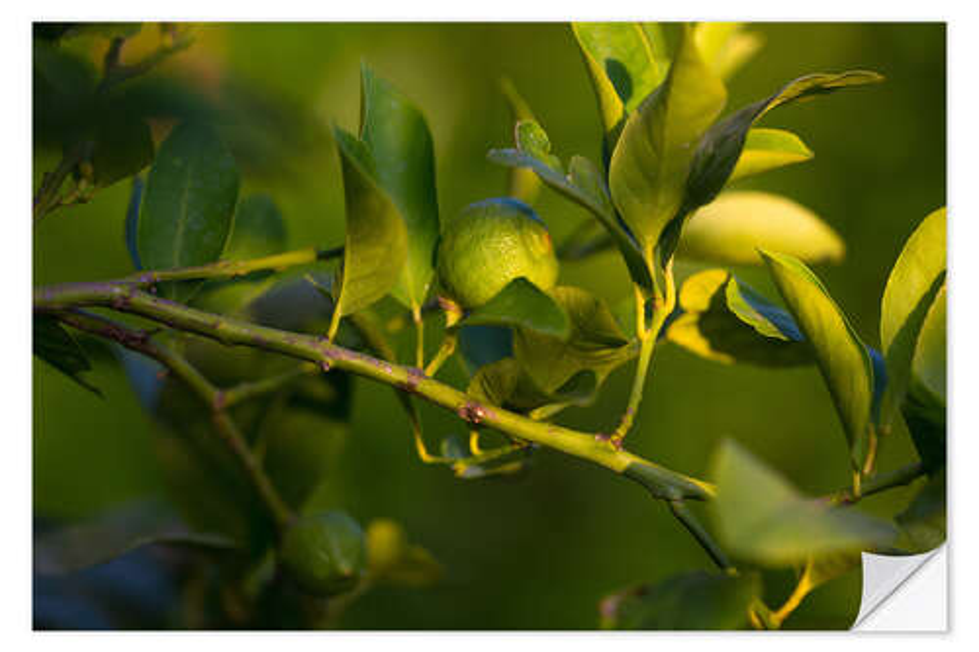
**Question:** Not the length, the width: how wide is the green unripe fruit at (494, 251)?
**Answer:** around 31 mm

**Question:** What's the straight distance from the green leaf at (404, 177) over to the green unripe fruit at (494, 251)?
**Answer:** around 46 mm

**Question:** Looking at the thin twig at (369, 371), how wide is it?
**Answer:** around 5 mm

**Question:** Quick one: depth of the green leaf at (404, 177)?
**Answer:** around 403 mm

